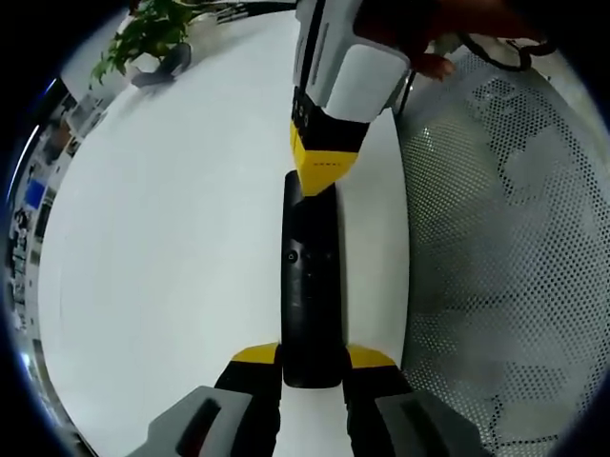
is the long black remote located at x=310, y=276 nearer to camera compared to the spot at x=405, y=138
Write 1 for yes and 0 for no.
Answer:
1
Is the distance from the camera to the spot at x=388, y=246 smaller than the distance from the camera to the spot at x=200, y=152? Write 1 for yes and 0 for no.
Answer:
1
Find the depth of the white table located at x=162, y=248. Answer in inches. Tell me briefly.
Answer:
Depth: 5.9 inches.
